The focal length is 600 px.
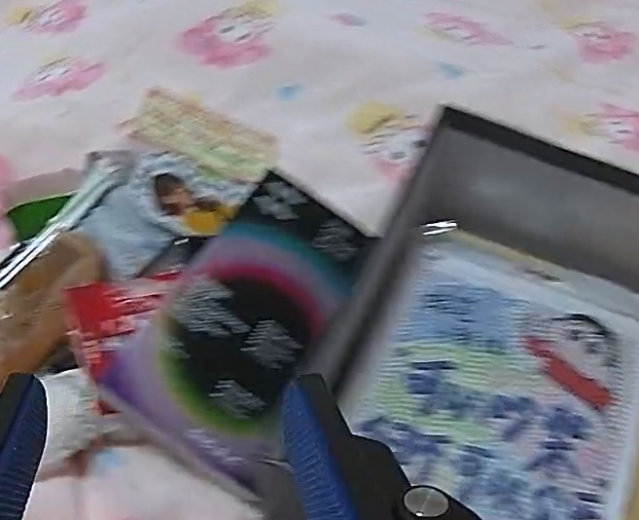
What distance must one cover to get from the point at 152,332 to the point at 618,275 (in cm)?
30.0

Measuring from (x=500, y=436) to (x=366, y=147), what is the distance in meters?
0.247

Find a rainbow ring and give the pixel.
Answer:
(250,334)

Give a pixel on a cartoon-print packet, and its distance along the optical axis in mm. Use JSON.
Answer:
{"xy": [493, 383], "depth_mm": 311}

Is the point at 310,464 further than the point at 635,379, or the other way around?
the point at 635,379

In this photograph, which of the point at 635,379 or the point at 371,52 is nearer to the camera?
the point at 635,379

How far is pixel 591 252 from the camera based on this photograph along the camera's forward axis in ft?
1.214

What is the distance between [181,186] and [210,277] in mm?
99

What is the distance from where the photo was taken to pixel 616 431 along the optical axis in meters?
0.291

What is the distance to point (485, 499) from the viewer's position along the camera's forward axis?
0.274 m

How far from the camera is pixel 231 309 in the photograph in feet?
1.077

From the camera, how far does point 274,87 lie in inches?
19.51

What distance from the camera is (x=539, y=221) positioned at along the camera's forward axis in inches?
14.75

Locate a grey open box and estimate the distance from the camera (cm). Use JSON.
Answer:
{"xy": [600, 188], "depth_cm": 33.3}

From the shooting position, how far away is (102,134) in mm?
465

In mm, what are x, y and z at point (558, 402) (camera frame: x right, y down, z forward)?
(133, 76, 302)

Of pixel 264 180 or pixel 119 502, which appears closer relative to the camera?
pixel 119 502

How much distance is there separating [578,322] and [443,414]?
0.329 ft

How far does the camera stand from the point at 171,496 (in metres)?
0.290

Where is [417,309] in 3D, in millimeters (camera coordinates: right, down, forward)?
(57, 28, 340)

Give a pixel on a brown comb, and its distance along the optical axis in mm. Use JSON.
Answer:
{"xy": [26, 315], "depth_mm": 336}
